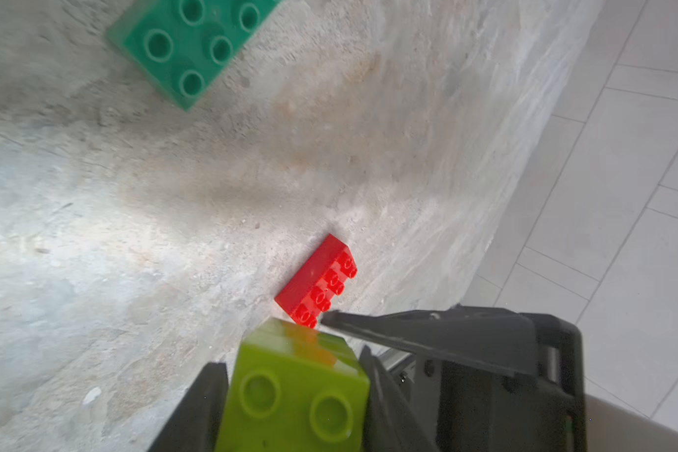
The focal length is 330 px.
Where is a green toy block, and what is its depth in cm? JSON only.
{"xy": [205, 5], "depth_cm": 11.3}
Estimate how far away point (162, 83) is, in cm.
11.3
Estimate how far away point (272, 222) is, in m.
0.205
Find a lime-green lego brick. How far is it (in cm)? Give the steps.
Position in the image: (298, 395)
Endpoints: (229, 388), (365, 405)
Span in pixels = sqrt((365 - 229)**2 + (405 - 388)**2) = 137 px
Real span ~ 2.9 cm
Distance from the camera = focal length * real span / span in pixels = 330 * 2.9 / 137 = 7.0 cm
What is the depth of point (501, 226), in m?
0.655
